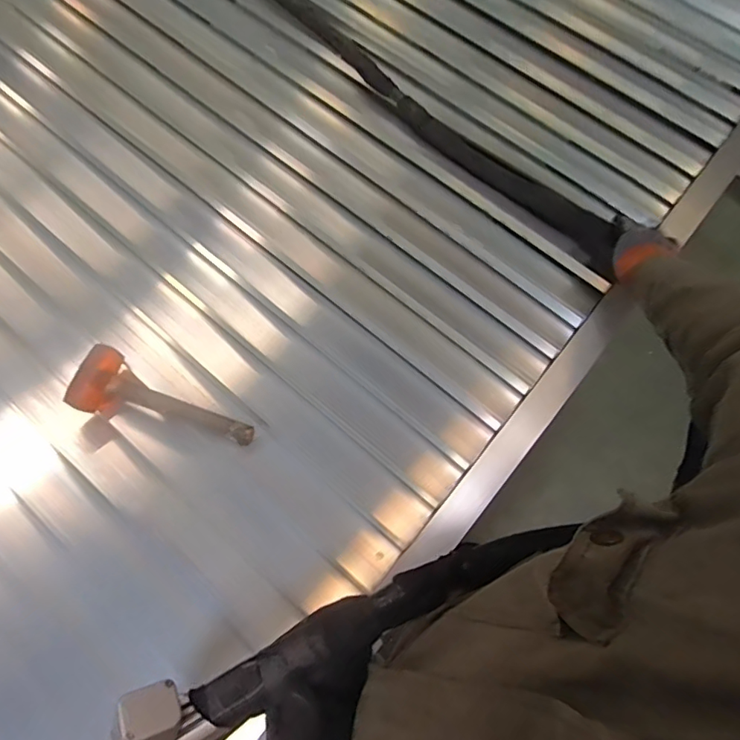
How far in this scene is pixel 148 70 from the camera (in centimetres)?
99.2

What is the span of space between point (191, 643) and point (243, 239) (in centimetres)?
63.6

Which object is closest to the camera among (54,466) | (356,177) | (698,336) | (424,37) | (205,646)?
(698,336)

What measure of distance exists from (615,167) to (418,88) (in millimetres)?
400

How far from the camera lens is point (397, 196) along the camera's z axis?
91.3 centimetres

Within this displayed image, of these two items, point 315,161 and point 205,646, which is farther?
point 315,161

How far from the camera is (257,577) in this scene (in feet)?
2.352

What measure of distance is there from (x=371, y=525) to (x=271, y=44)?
0.975m

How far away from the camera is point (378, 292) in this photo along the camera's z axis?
84.3 cm

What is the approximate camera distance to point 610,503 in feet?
5.192

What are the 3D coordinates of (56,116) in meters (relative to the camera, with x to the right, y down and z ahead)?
(-0.611, -0.495, 0.968)

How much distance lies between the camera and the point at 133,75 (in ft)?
3.246

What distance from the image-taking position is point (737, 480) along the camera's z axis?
290 mm

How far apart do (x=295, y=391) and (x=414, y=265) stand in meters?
0.298

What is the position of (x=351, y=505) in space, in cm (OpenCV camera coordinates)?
(-2.8, 20.4, 74.8)

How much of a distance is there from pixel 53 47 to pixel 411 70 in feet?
2.397

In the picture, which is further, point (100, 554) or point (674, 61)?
point (674, 61)

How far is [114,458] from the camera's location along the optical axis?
76.1 cm

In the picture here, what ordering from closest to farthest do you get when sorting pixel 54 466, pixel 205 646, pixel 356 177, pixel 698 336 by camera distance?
pixel 698 336, pixel 205 646, pixel 54 466, pixel 356 177

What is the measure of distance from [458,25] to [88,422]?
1.032 meters

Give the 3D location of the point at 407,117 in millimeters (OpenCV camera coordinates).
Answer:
(71, -475, 932)

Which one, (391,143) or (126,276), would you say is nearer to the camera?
(126,276)

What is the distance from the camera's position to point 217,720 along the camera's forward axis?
0.381m
